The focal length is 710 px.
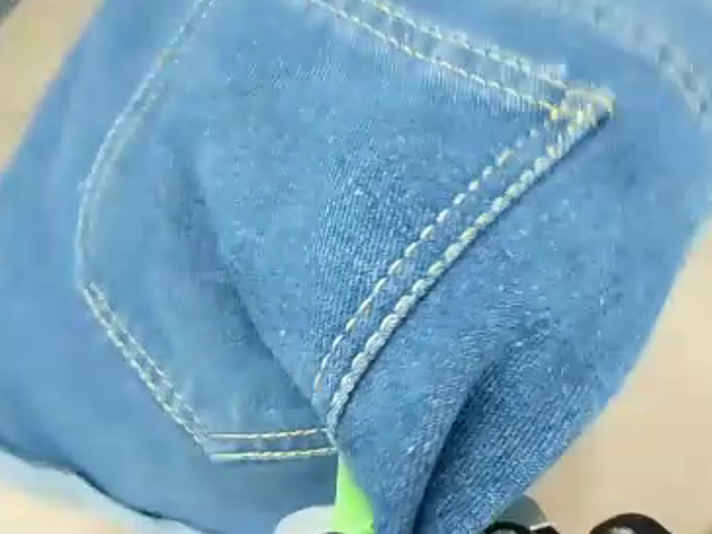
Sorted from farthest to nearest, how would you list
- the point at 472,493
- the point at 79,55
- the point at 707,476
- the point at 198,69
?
the point at 707,476 → the point at 79,55 → the point at 198,69 → the point at 472,493

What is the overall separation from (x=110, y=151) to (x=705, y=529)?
0.305m

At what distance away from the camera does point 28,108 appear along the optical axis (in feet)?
1.075

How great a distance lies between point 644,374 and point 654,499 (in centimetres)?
6.2

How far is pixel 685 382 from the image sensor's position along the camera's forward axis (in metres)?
0.298

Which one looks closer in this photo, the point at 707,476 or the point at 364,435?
the point at 364,435

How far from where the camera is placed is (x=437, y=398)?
108 mm

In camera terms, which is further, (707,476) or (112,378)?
(707,476)

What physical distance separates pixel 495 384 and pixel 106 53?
0.167 meters

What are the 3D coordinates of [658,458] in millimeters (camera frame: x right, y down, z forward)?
(139, 89, 300)

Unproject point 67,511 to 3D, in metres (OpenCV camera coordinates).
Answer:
(-0.150, 0.122, 0.328)

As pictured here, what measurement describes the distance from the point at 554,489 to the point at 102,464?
0.198 meters

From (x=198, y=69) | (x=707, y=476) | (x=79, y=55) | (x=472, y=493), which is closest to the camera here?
(x=472, y=493)

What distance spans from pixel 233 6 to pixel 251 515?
0.477ft

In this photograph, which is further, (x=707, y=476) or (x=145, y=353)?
(x=707, y=476)

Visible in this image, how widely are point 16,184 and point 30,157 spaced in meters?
0.011

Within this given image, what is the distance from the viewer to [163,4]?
20.8 centimetres

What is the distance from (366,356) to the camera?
0.116 m

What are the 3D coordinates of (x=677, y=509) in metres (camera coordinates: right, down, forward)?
(0.151, 0.116, 0.299)

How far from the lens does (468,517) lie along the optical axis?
104 mm

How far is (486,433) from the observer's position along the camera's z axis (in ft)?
0.356

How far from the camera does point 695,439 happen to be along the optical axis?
298 mm

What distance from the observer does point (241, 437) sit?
17.8cm
